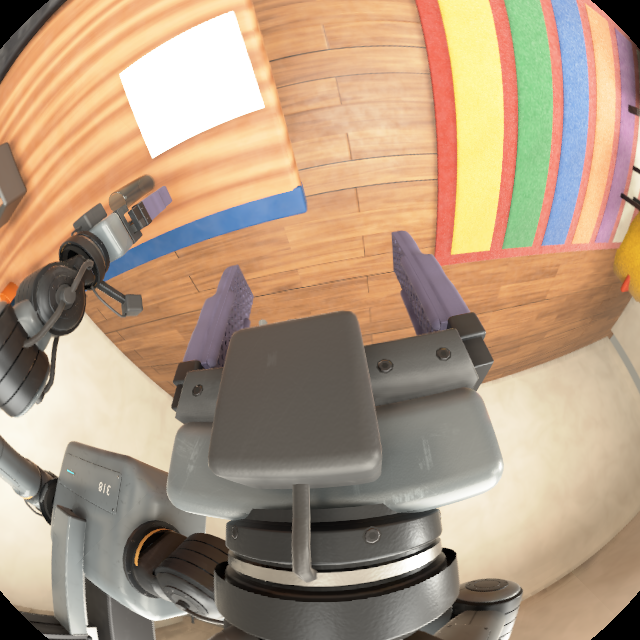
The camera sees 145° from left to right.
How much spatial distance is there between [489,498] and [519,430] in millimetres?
849

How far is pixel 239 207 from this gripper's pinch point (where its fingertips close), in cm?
30.1

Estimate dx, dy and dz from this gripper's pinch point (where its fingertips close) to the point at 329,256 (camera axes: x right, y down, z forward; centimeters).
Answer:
(5.2, -30.0, 114.5)

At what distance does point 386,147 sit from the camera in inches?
35.08

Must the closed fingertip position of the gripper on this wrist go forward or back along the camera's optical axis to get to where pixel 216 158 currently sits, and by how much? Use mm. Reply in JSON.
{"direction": "forward", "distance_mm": 157}

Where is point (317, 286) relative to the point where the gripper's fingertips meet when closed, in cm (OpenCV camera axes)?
(-1.3, -15.8, 128.7)

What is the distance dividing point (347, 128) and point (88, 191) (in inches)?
37.35

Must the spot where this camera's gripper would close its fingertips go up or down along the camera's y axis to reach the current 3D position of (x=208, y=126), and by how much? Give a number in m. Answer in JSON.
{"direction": "up", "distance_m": 0.250}

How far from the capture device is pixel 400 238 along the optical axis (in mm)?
132

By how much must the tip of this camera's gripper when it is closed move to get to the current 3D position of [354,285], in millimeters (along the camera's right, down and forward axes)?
(202, -166, 1292)

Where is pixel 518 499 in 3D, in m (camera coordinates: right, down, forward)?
(2.016, 1.823, 1.527)

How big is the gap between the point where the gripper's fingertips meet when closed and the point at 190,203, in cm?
34.2

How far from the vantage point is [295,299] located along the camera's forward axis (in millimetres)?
1505

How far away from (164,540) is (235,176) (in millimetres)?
551

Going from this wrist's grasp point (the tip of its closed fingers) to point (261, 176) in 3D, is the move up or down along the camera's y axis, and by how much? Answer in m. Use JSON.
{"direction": "up", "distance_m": 0.189}

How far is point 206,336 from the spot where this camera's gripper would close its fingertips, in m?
0.080

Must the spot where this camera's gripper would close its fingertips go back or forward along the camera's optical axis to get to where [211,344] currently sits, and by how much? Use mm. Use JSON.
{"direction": "back", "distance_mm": 49}

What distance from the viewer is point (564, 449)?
1.634 metres

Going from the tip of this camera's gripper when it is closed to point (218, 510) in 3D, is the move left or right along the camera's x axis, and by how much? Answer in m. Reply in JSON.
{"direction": "left", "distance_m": 0.024}

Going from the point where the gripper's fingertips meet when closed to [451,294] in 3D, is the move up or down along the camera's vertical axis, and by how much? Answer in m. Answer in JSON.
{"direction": "down", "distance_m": 0.024}
